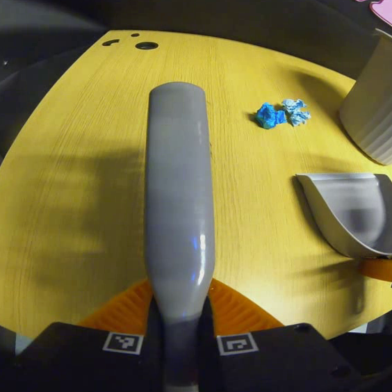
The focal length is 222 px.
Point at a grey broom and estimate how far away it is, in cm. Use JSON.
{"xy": [178, 188], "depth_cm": 11.1}
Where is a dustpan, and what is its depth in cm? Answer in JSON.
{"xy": [357, 213], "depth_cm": 24.7}
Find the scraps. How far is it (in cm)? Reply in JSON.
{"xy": [278, 117], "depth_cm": 30.2}
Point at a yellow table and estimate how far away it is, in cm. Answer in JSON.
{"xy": [71, 203], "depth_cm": 22.2}
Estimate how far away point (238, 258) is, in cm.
21.0
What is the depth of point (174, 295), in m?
0.094
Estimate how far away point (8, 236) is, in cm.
18.9
